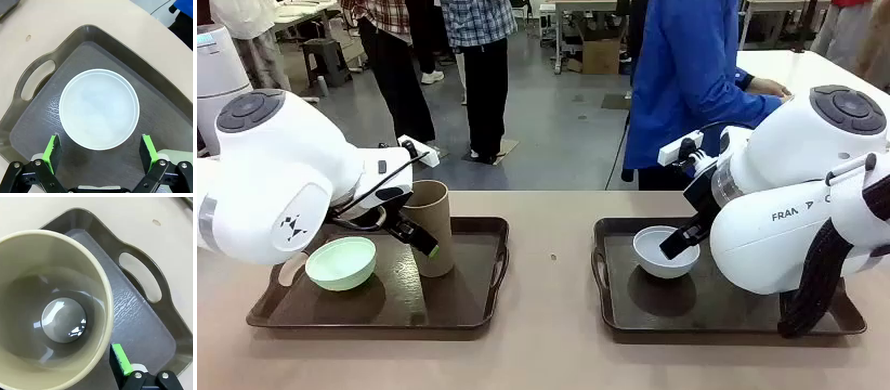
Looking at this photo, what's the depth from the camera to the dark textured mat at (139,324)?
Approximately 244 mm
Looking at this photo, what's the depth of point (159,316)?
Approximately 247 mm
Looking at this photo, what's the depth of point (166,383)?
Approximately 86 mm
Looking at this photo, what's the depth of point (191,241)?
Approximately 278 mm
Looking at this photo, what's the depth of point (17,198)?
Approximately 277 mm
